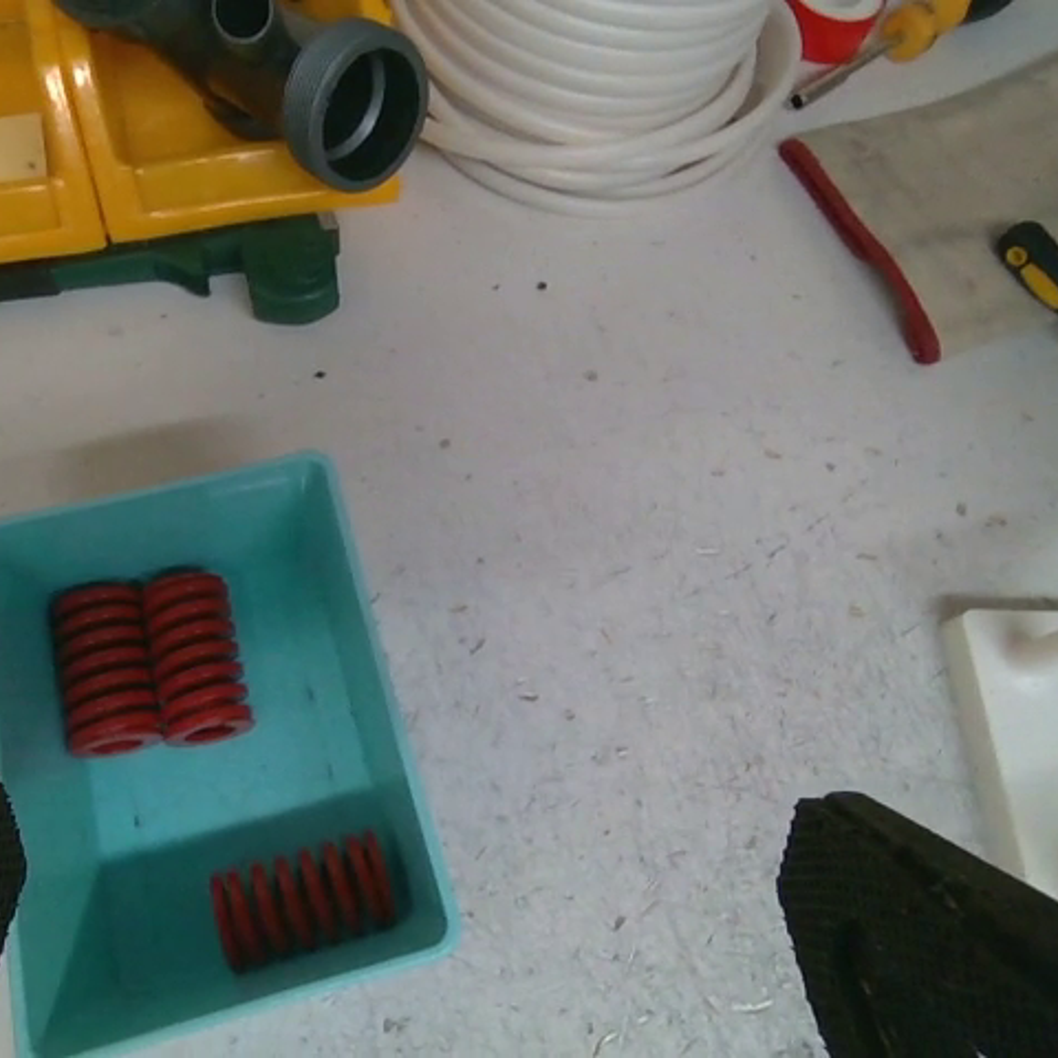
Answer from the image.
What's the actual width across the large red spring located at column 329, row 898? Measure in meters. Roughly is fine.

I'd estimate 0.03 meters.

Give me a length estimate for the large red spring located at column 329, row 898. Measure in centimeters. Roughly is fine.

Around 5 centimeters long.

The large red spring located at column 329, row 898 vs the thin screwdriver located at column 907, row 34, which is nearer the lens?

Closer: the large red spring

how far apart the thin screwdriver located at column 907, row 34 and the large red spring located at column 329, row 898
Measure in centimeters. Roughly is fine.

roughly 48 centimeters

